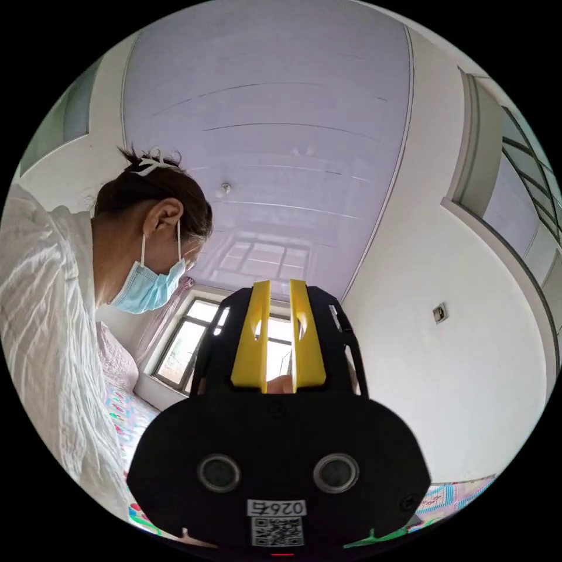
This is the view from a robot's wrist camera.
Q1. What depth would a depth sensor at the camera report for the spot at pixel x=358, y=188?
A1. 1.64 meters.

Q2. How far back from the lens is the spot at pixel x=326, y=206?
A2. 1.87 meters.

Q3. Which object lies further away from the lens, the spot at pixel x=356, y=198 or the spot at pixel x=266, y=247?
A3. The spot at pixel x=266, y=247.

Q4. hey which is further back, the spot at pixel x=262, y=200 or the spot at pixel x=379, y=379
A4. The spot at pixel x=262, y=200.

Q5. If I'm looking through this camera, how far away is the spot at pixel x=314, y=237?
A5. 2.20 meters.

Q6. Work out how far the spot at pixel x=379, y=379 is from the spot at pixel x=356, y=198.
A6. 1.99 meters.

